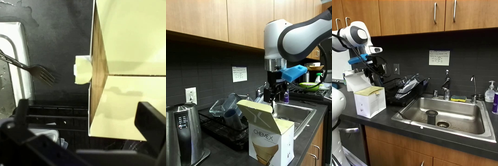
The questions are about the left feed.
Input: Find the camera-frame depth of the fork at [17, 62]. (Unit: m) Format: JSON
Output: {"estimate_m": 0.354}
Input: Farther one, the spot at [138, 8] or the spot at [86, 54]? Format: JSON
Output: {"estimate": "spot at [86, 54]"}
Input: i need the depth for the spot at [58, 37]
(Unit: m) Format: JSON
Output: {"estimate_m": 0.336}
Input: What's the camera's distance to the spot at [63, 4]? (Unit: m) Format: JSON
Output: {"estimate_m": 0.315}
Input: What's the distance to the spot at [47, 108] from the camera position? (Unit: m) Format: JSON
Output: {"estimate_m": 0.336}
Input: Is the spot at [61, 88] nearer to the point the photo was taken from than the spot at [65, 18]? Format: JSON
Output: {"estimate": false}
